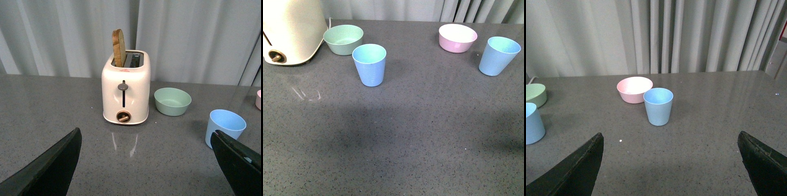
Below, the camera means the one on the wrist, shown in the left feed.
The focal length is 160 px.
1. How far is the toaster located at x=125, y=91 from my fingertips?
29.6 cm.
